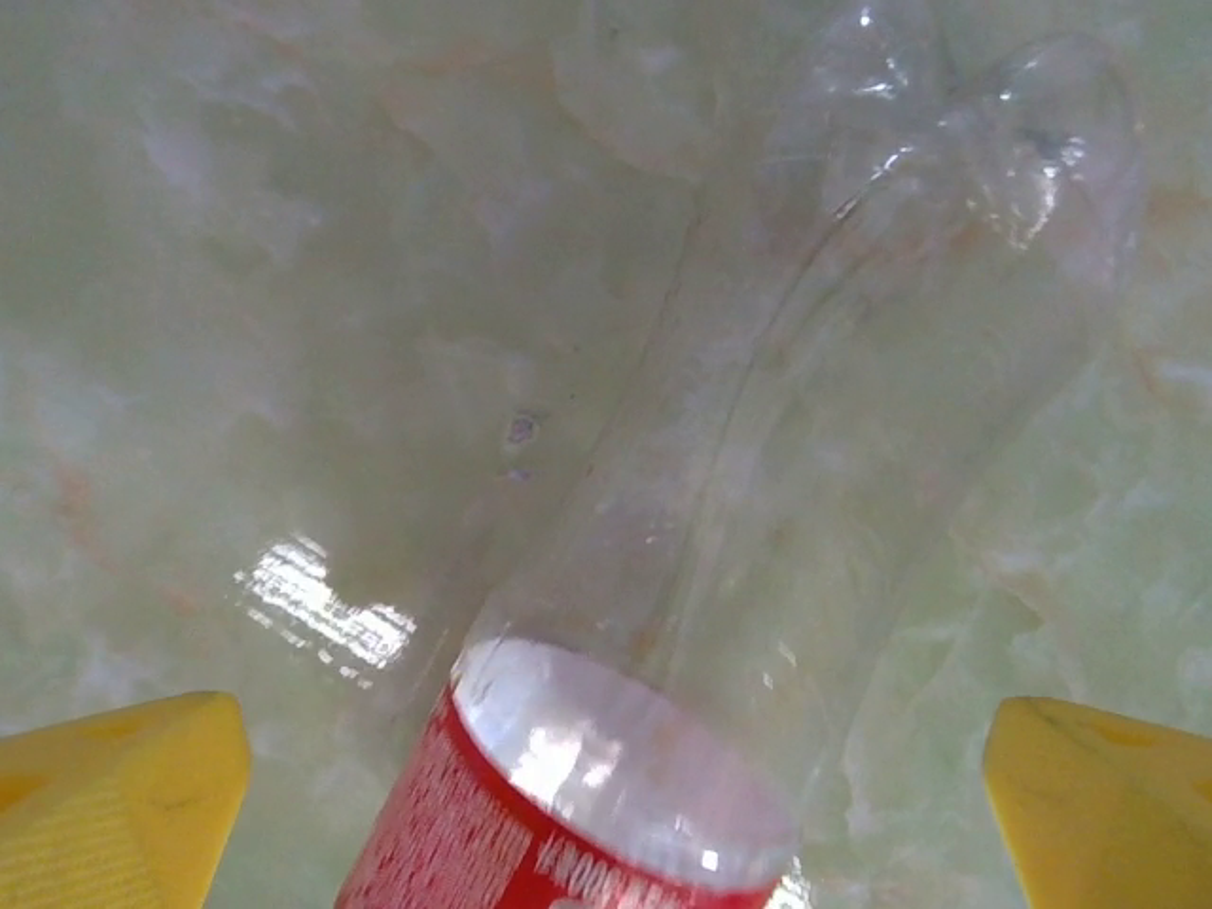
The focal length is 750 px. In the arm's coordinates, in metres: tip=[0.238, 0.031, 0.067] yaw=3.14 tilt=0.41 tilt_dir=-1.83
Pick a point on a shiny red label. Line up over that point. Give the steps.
Shiny red label: at (461, 841)
Going straight down, the gripper lands at: (586, 568)
Offset right in the picture: about -0.021 m
Offset up in the picture: about -0.023 m
Picture right, in the arm's axes = (cos(yaw), sin(yaw)) = (cos(3.14), sin(3.14)) = (-1.000, 0.002)
Picture up, in the arm's axes = (-sin(yaw), cos(yaw)) = (-0.002, -1.000)
Move = offset right * picture right + offset up * picture up = -0.021 * (-1.000, 0.002) + (-0.023) * (-0.002, -1.000) = (0.021, 0.023) m
Target = tip + move = (0.238, 0.031) + (0.021, 0.023) = (0.259, 0.054) m
Distance to move = sqrt(0.021^2 + 0.023^2) = 0.031 m
Already lined up (within 0.02 m)? 0.031 >= 0.02, so no
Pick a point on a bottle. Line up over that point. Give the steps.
Bottle: at (819, 320)
Going straight down, the gripper lands at: (586, 568)
Offset right in the picture: about 0.045 m
Offset up in the picture: about 0.050 m
Picture right, in the arm's axes = (cos(yaw), sin(yaw)) = (cos(3.14), sin(3.14)) = (-1.000, 0.002)
Picture up, in the arm's axes = (-sin(yaw), cos(yaw)) = (-0.002, -1.000)
Move = offset right * picture right + offset up * picture up = 0.045 * (-1.000, 0.002) + 0.050 * (-0.002, -1.000) = (-0.045, -0.050) m
Target = tip + move = (0.238, 0.031) + (-0.045, -0.050) = (0.193, -0.019) m
Distance to move = sqrt((-0.045)^2 + (-0.050)^2) = 0.067 m
Already lined up (within 0.02 m)? 0.067 >= 0.02, so no
